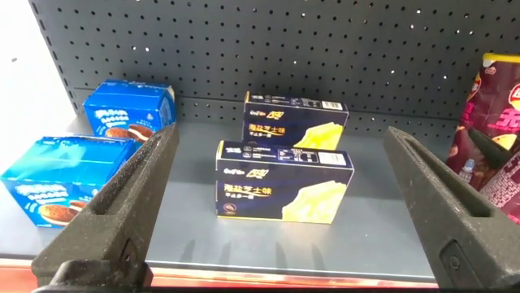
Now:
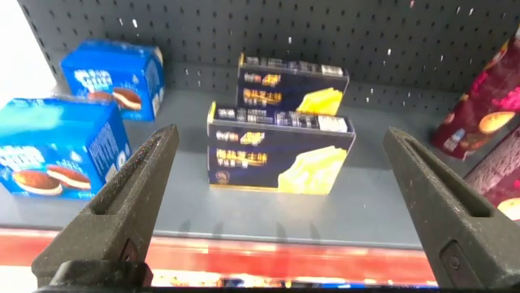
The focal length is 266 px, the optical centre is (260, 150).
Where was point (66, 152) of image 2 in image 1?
[88, 189]
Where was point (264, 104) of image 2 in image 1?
[269, 137]
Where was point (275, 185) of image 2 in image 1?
[280, 217]
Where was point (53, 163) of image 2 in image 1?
[76, 199]
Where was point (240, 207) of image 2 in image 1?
[246, 237]
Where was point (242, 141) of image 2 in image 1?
[248, 175]
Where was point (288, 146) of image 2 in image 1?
[291, 181]
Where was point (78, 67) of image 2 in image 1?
[99, 106]
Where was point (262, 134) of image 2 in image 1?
[267, 171]
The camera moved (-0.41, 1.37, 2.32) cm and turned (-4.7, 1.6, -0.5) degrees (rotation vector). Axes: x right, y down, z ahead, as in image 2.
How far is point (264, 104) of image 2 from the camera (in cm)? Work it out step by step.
In image 1: (269, 137)
Lens distortion: small
With the camera's turn undone = (269, 137) rotated by (4.7, -1.6, 0.5) degrees = (262, 115)
Disparity in y = 115 - 104 = 11 px
Pixels from centre = 115 - 150 = -35 px
Depth = (focal length * move down - pixels from centre * move ahead) / disparity = (266 * 1.37 - (-35) * 2.32) / 11 = (364.42 - (-81.2)) / 11 = 445.62 / 11 = 40.5 cm
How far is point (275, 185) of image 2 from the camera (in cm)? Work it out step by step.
In image 1: (280, 217)
Lens distortion: small
With the camera's turn undone = (280, 217) rotated by (4.7, -1.6, 0.5) degrees = (272, 194)
Disparity in y = 194 - 185 = 9 px, too small to triangulate
Depth: about 33.8 cm
